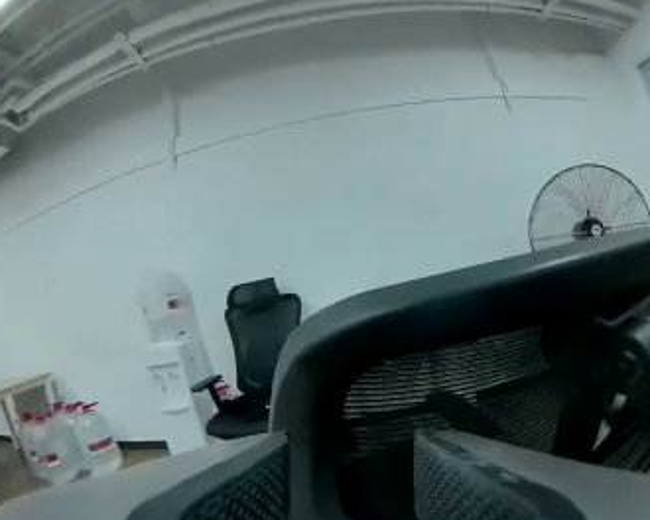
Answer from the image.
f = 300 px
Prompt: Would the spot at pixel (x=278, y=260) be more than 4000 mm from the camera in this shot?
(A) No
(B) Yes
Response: (A) No

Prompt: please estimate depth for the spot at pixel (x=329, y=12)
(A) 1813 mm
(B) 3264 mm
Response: (A) 1813 mm

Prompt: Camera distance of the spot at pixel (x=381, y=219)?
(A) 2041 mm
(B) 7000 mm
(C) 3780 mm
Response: (A) 2041 mm

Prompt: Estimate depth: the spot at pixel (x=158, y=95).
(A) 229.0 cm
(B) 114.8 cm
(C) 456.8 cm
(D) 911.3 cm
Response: (A) 229.0 cm

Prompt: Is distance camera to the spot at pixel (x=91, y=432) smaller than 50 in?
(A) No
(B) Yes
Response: (A) No

